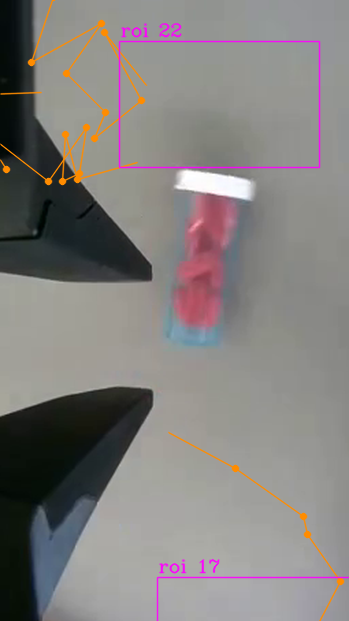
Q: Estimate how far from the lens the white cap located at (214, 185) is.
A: Roughly 17.2 centimeters
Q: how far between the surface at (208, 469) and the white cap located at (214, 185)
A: Roughly 12.0 centimeters
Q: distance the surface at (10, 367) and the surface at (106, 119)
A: Roughly 12.1 centimeters
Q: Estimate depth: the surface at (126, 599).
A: Roughly 22.1 centimeters
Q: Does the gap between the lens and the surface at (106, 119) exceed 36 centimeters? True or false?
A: False
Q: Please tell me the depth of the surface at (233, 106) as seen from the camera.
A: Roughly 16.5 centimeters
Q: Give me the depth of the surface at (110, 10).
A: Roughly 17.2 centimeters
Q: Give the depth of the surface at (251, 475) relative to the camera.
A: Roughly 18.9 centimeters
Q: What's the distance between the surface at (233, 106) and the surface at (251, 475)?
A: Roughly 14.9 centimeters
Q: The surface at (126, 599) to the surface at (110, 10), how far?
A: Roughly 26.3 centimeters
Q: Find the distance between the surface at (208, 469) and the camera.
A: Roughly 19.5 centimeters
